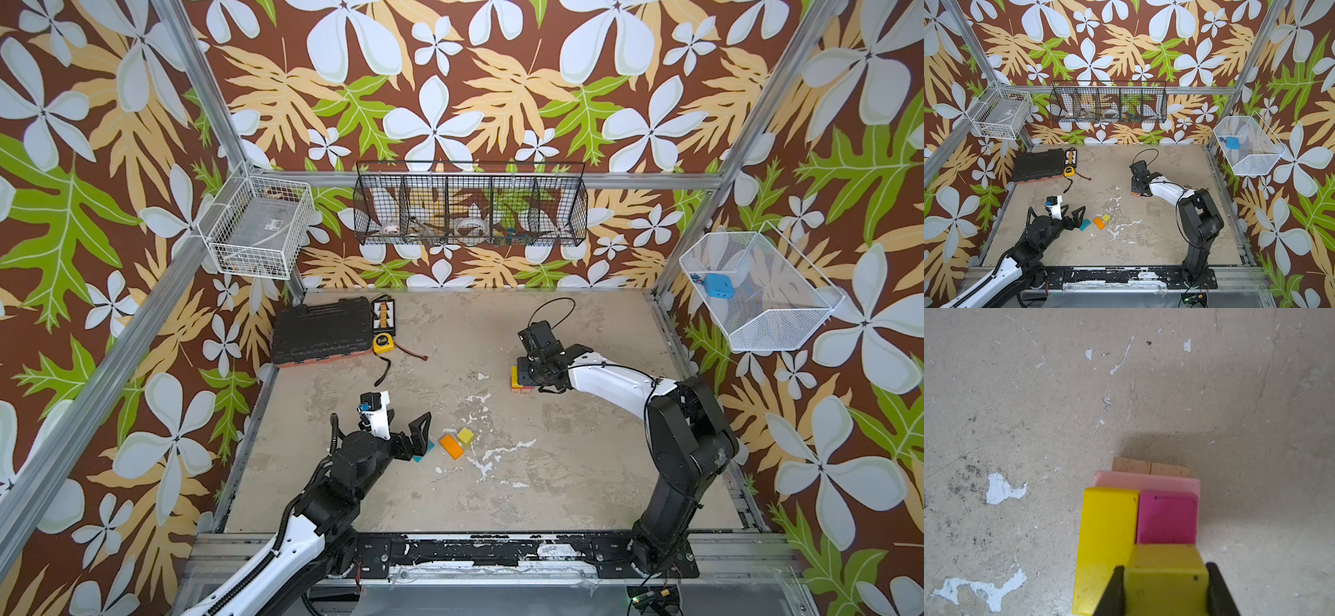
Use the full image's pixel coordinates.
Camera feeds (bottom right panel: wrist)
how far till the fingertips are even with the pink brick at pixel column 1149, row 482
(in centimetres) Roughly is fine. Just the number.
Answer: 4
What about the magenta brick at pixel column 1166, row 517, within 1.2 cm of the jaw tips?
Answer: nope
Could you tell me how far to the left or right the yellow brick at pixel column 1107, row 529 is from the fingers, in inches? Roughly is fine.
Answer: 1 to the left
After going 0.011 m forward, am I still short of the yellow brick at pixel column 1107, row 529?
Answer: yep
